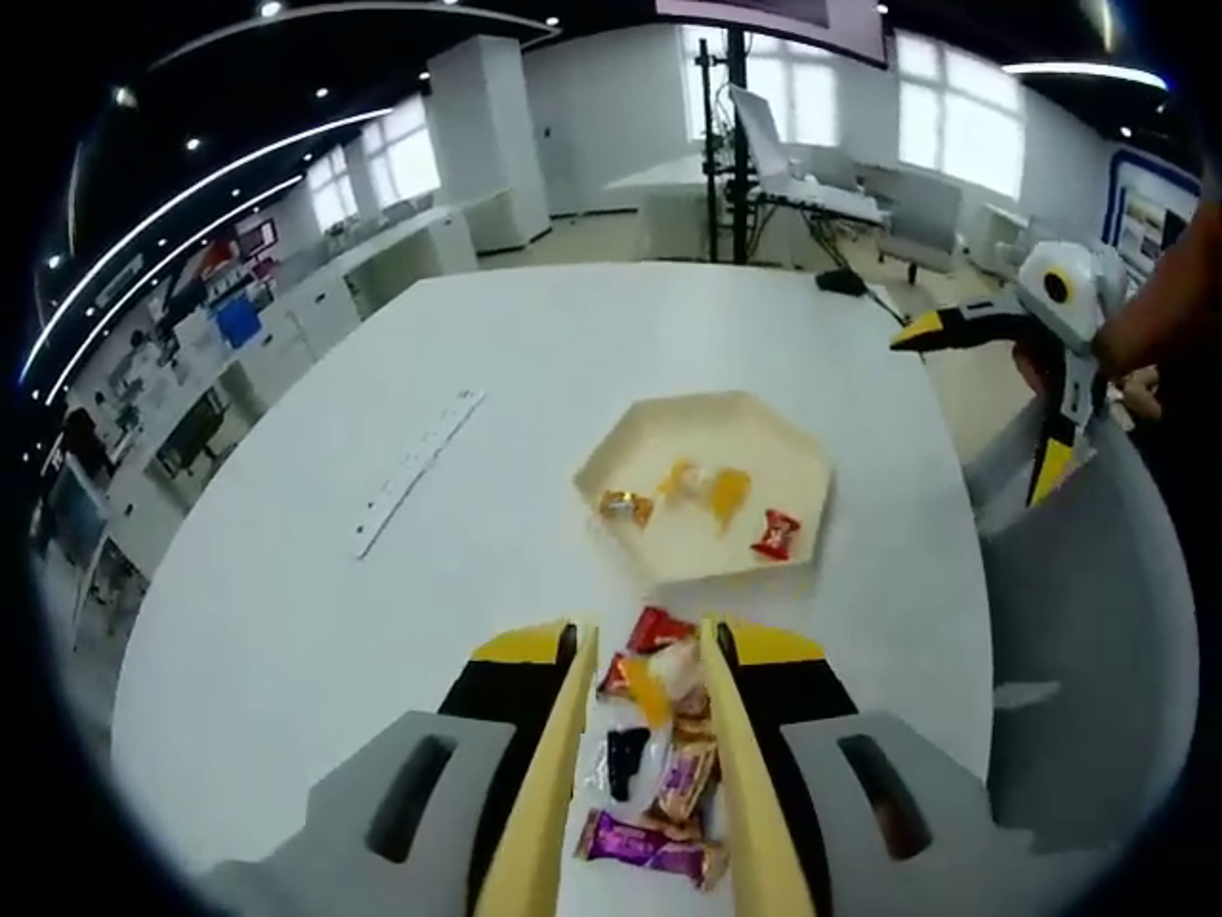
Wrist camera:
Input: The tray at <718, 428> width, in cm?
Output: 21.2 cm.
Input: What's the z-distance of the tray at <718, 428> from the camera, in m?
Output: 0.399 m.
